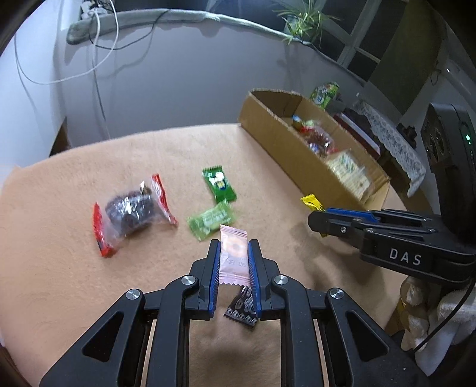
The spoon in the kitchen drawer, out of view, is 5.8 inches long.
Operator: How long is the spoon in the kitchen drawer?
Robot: 5.8 inches
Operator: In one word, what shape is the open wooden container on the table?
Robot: Rectangular
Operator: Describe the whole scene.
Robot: Several small wrapped items in different colours lie on a light wooden table, next to an open box holding more of them. Black gripper parts reach in from the bottom and the right. A pale wall and a white cable can be seen behind the table.
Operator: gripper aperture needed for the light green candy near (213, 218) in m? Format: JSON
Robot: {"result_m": 0.023}
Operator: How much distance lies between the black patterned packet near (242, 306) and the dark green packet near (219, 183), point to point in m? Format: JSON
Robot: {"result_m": 0.130}
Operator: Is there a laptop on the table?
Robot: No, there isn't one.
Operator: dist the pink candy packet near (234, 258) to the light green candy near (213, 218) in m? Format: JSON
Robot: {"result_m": 0.074}
